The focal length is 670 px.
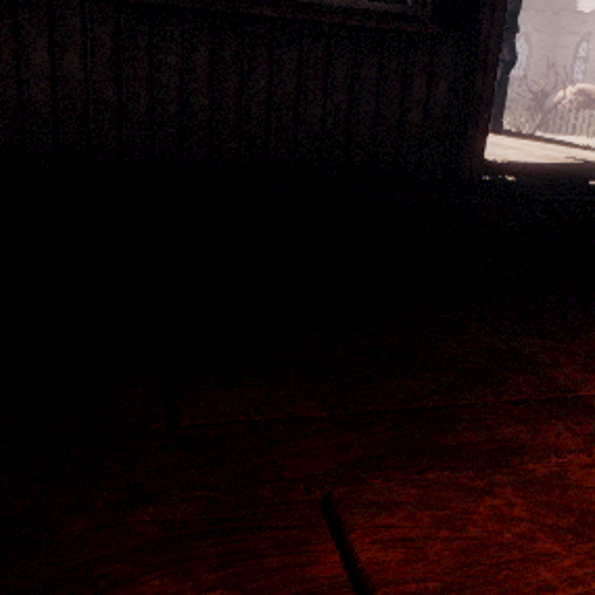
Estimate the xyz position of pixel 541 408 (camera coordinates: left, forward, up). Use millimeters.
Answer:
(-468, 1250, -212)

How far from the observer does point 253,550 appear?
842mm

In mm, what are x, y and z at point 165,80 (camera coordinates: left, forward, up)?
(664, 3457, 1107)

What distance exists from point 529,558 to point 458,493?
5.8 inches

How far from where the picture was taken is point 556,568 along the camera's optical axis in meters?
0.83

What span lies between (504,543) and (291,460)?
0.34m

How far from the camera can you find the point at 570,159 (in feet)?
18.2

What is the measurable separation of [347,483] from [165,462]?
27cm

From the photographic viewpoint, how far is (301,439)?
3.60 feet

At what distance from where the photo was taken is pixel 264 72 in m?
3.56

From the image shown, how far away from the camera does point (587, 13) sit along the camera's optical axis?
29858 mm

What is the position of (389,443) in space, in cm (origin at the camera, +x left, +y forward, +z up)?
(-15, 110, -24)

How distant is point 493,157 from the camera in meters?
5.42

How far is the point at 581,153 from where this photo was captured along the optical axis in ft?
20.8

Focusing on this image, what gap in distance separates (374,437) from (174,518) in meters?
0.37

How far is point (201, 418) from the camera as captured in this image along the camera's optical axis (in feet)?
3.76
